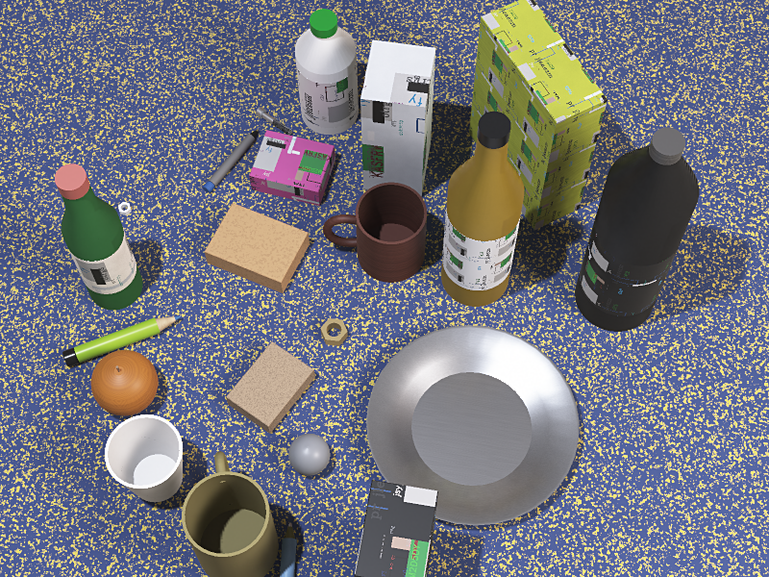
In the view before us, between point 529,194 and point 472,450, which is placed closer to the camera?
point 472,450

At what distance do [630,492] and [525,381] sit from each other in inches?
6.26

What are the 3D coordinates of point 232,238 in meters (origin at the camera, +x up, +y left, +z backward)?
(0.056, 0.170, -1.435)

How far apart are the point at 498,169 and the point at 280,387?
0.338m

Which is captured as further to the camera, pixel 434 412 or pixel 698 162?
pixel 698 162

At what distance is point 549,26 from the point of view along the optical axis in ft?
4.360

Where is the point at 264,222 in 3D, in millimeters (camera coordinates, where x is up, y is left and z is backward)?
(74, 134, -1444)

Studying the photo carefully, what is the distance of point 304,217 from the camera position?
1.479m

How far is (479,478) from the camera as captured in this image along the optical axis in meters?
1.334

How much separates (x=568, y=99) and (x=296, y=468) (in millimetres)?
463

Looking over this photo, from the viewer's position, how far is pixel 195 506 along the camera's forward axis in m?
1.244

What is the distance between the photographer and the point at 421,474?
4.369ft

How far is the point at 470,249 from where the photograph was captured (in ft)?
4.311

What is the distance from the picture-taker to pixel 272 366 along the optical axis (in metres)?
1.371

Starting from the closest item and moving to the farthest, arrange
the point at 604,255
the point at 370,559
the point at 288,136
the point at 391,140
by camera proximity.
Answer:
the point at 370,559 → the point at 604,255 → the point at 391,140 → the point at 288,136

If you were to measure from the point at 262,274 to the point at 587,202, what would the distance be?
0.384 meters

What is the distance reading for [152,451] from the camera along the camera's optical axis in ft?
4.400
